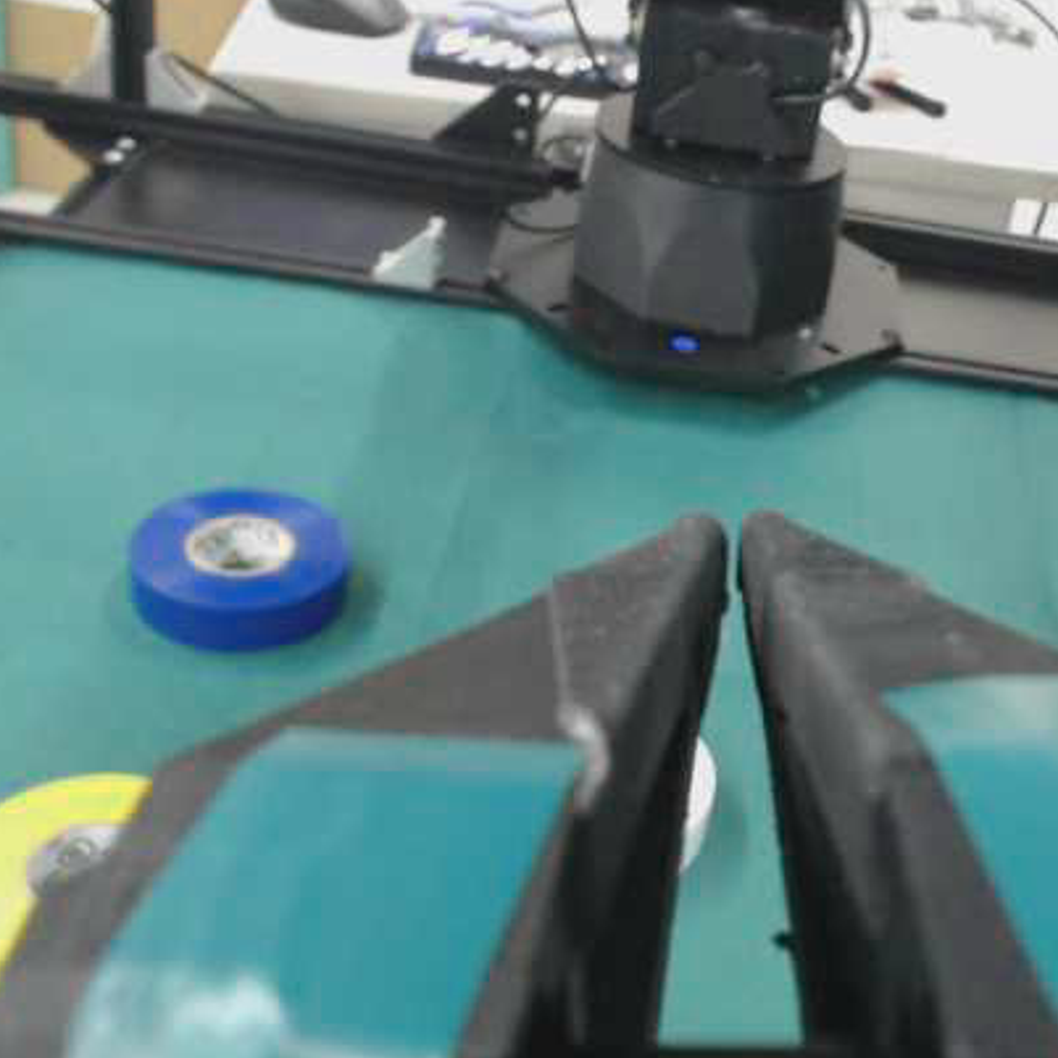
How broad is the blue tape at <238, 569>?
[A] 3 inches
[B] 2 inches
A
